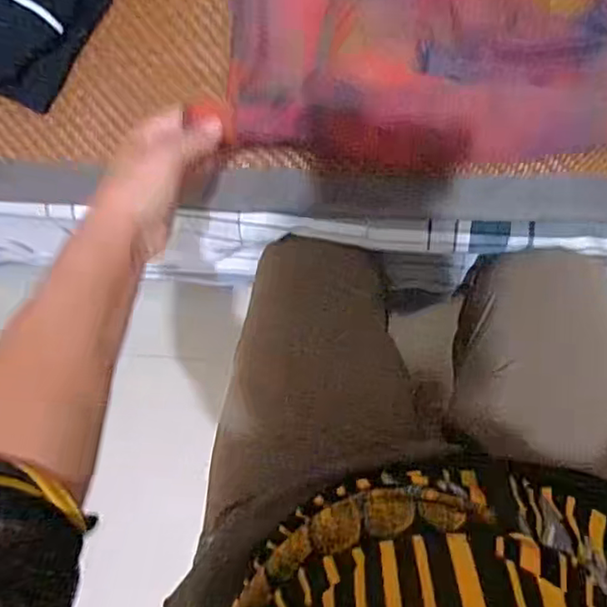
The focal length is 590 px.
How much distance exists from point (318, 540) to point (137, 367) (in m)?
0.696

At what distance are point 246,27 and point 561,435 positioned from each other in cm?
48.0

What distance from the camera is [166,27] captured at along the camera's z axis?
60.6 centimetres

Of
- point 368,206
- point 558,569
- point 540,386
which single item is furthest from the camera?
point 368,206

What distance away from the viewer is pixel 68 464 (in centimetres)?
35.9

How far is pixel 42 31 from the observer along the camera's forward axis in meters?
0.612

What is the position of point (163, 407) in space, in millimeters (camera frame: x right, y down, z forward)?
(-239, 181, 1072)

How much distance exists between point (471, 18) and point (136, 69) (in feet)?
1.087

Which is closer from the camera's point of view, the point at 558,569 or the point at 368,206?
the point at 558,569

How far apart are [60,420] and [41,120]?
38.6 centimetres

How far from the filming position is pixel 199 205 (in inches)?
23.70

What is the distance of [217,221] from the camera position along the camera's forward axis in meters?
0.610

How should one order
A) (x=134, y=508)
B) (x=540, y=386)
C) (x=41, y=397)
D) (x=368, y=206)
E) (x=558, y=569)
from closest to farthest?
(x=558, y=569), (x=41, y=397), (x=540, y=386), (x=368, y=206), (x=134, y=508)

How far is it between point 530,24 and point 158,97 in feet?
1.191

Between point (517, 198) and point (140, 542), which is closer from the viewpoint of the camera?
point (517, 198)

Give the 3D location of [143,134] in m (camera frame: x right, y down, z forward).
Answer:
(-0.112, -0.121, 0.436)

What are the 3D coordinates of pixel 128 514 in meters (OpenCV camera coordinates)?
(-0.282, 0.347, 1.017)

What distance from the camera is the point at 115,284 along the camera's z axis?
0.397m

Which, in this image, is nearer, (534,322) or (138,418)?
(534,322)

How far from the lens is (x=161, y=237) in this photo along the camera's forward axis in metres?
0.430

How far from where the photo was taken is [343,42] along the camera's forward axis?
54.7 centimetres

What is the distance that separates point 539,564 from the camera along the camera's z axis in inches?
12.53

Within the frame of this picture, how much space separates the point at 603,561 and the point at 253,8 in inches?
22.36
